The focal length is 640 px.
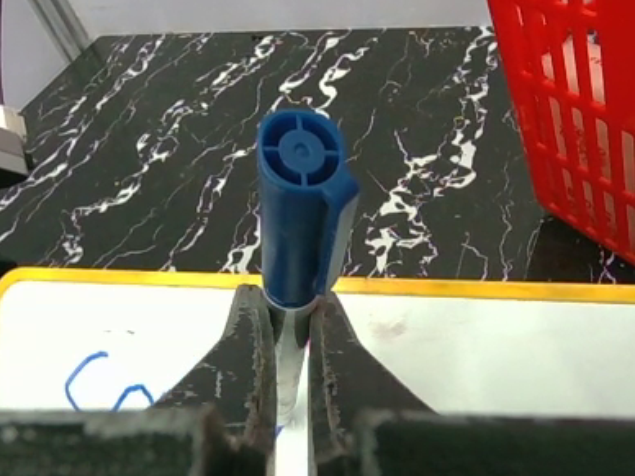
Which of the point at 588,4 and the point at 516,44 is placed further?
the point at 516,44

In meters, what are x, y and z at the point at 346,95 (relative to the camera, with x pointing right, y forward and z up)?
(0.026, 0.578, 0.129)

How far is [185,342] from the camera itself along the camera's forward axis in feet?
0.825

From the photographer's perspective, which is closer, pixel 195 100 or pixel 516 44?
pixel 516 44

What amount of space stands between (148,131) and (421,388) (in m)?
0.486

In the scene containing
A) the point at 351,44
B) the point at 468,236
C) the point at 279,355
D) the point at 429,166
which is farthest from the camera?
the point at 351,44

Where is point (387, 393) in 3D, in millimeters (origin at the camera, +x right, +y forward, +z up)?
(9, 87, -21)

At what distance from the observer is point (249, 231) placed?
48.7cm

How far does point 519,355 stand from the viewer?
0.204 m

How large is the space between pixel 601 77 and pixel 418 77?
289mm

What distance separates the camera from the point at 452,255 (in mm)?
418

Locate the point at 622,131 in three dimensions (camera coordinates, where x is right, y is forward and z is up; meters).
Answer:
(0.143, 0.301, 0.050)

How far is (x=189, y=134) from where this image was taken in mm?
602

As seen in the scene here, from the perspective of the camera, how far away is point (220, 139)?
583 mm

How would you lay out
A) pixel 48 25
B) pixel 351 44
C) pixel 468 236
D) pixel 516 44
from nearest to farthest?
pixel 516 44 → pixel 468 236 → pixel 351 44 → pixel 48 25

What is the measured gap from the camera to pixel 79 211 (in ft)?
1.848

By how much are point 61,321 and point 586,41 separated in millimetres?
259

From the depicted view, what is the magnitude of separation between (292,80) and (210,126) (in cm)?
9.2

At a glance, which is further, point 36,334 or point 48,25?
point 48,25

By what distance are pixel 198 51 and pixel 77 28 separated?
0.208 meters

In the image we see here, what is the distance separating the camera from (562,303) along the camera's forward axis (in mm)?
202

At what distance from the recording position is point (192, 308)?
0.252 m

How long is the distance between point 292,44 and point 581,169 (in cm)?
40.0
